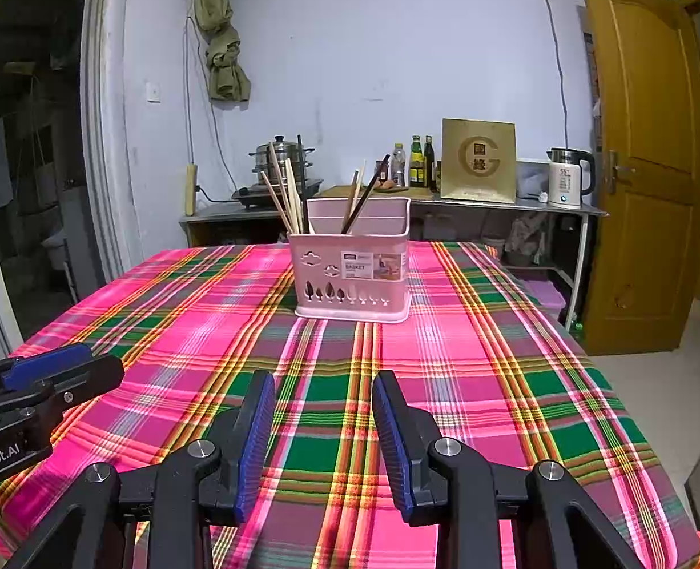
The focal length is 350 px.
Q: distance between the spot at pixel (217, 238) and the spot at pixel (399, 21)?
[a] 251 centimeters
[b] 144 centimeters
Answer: b
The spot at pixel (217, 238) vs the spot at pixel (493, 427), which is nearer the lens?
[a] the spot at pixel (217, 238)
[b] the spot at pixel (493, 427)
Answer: b
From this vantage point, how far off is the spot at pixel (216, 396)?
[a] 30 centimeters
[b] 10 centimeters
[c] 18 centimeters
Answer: a
